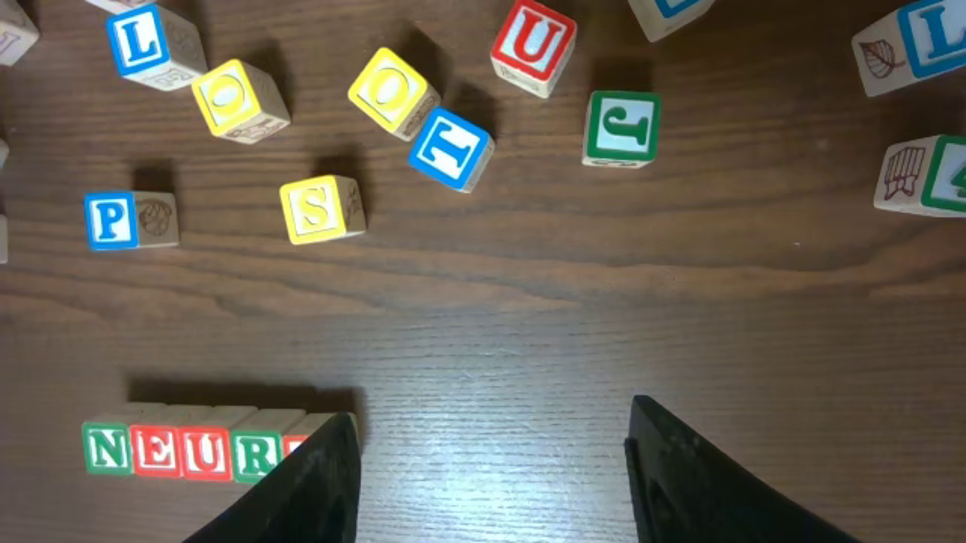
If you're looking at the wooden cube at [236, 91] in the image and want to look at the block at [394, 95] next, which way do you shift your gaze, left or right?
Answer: Right
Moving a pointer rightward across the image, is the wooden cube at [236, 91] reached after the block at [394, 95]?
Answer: No
